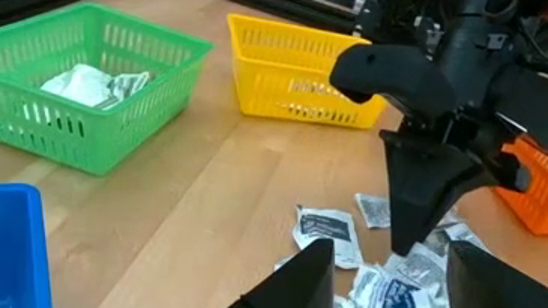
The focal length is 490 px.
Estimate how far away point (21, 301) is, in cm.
20.2
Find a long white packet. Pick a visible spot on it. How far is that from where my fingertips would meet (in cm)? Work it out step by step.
Where the fingertips would meet: pixel (385, 265), depth ≈ 11.0 cm
Long white packet: pixel (394, 304), depth ≈ 27.2 cm
Forward = object depth − fingertip depth = 27.2 − 11.0 = 16.2 cm
Right of the fingertips ≈ 2.0 cm
Down from the fingertips ≈ 5.0 cm
Distance = √(forward² + right² + down²) = √(16.2² + 2.0² + 5.0²) = 17.1 cm
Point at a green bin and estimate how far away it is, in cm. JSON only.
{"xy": [0, 62], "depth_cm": 31.8}
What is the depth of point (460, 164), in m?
0.29
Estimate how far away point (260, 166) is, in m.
0.37
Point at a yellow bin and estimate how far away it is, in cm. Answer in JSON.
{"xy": [295, 69], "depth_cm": 40.0}
